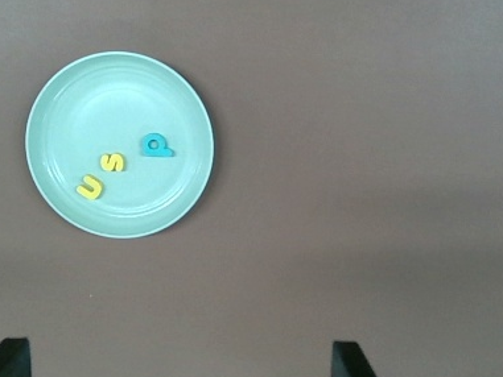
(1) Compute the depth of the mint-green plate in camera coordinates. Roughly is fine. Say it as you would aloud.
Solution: Fifty-five centimetres
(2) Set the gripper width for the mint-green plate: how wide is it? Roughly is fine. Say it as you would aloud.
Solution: Twenty centimetres
